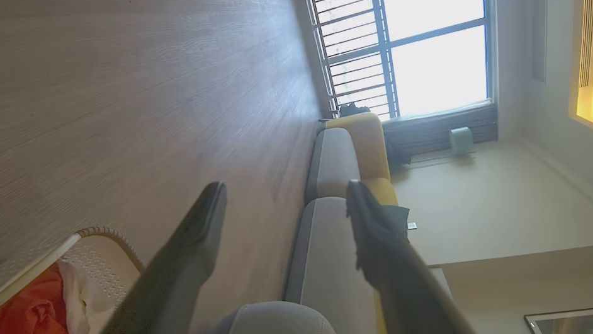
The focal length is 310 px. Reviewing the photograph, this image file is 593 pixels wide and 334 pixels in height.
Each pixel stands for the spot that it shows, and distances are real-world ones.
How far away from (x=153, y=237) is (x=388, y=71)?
3.59 meters

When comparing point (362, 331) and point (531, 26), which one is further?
point (531, 26)

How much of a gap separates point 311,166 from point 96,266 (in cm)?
203.7

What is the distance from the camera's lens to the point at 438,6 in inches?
130.95

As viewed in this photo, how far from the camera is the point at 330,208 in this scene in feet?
6.10

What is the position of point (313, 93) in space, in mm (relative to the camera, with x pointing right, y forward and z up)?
(184, 3409, 816)

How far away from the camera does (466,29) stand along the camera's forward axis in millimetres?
3395

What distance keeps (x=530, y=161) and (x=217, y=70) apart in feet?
11.29

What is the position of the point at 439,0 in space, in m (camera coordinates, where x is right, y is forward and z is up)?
(1.581, 3.301, 1.833)

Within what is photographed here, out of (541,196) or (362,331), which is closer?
(362,331)

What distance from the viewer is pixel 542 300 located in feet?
7.03

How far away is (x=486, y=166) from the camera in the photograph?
335.1 centimetres

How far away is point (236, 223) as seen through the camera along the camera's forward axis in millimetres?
1134

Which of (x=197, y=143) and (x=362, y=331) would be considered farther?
(x=362, y=331)

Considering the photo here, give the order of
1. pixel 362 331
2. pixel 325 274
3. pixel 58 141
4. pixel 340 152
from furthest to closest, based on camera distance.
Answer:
pixel 340 152 > pixel 325 274 > pixel 362 331 > pixel 58 141

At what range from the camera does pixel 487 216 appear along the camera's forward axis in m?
2.68

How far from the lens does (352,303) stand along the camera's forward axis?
4.097ft

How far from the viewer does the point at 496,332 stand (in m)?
2.05

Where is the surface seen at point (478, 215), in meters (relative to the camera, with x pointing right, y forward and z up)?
(1.596, 2.724, -0.423)

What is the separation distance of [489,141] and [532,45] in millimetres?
1163

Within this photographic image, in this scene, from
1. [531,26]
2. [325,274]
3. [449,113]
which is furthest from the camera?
[449,113]

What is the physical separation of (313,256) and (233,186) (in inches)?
23.94

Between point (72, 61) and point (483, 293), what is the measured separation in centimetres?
276.7
